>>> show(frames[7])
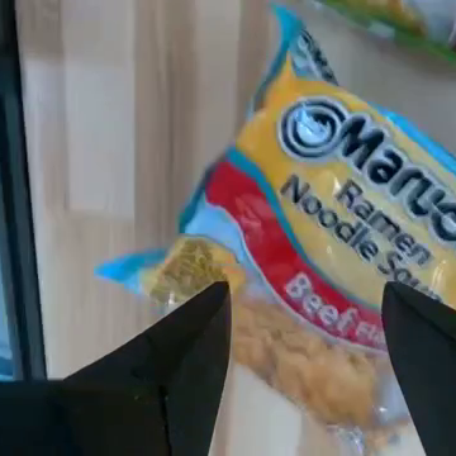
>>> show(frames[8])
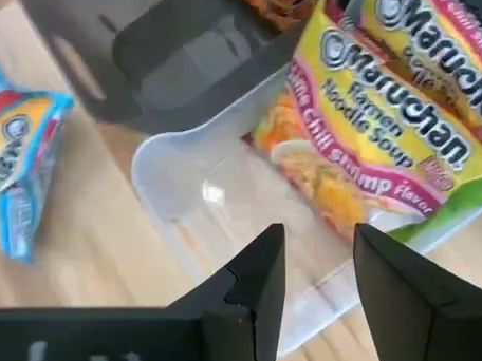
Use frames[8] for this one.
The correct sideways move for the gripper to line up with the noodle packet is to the left.
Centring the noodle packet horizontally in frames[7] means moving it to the left.
